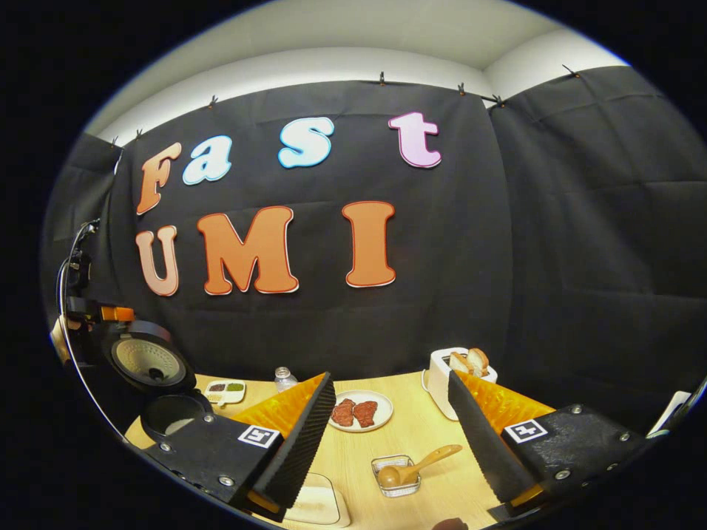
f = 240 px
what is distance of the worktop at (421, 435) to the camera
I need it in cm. 38.0 centimetres.
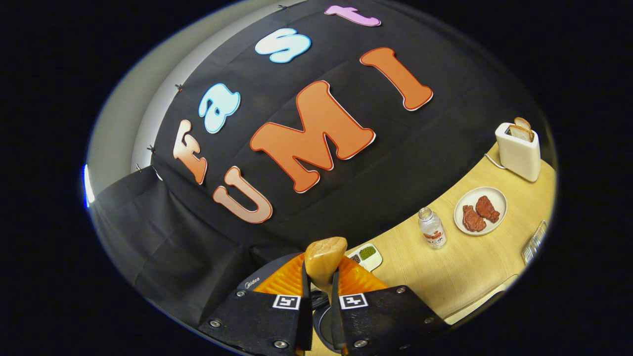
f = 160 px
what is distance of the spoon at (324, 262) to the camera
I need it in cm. 9.8 centimetres.
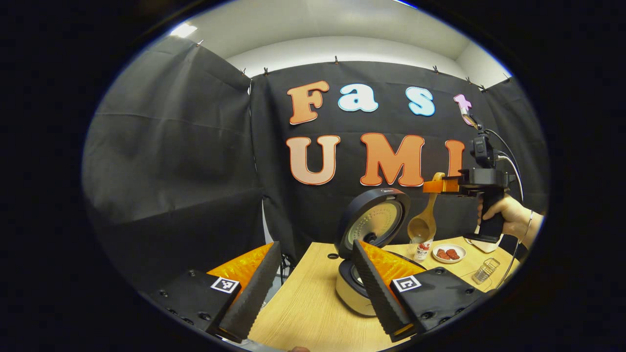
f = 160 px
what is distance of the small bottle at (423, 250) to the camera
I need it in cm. 48.4 centimetres.
